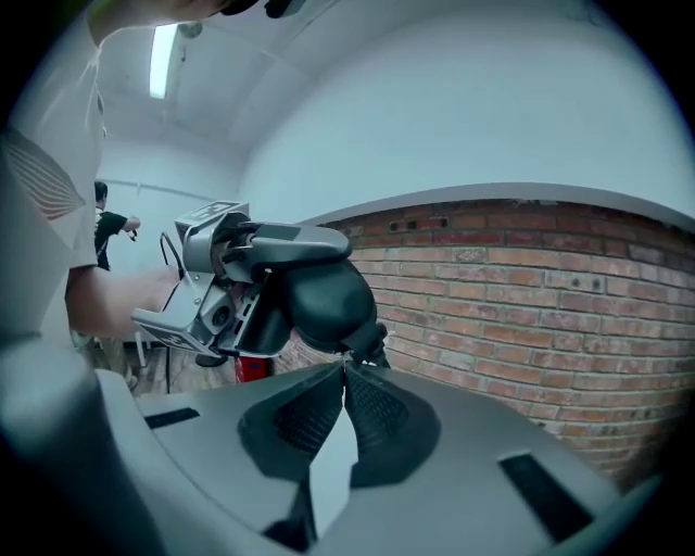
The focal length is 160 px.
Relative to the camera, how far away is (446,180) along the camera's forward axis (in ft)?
1.257

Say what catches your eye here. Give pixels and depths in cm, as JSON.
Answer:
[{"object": "case", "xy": [326, 304], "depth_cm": 11.2}]

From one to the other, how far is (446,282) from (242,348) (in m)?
0.576

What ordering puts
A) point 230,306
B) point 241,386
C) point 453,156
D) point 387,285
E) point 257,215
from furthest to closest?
point 257,215 > point 387,285 > point 453,156 > point 230,306 > point 241,386

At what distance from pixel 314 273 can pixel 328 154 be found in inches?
34.40

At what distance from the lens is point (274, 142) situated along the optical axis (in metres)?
1.262

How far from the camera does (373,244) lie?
0.702 meters

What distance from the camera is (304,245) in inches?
4.58

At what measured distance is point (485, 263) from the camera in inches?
16.69

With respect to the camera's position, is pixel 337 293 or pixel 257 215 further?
pixel 257 215

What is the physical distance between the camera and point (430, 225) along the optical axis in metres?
0.544

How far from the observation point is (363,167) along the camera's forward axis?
57.4 cm

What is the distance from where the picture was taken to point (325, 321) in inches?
4.31

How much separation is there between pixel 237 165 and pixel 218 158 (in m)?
0.317

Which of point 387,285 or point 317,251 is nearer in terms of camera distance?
point 317,251

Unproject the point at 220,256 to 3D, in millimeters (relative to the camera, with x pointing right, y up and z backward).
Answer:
(-103, 20, -115)

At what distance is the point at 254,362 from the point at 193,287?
4.285 ft

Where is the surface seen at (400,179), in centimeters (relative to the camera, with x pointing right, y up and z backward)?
(17.8, 33.7, -47.7)
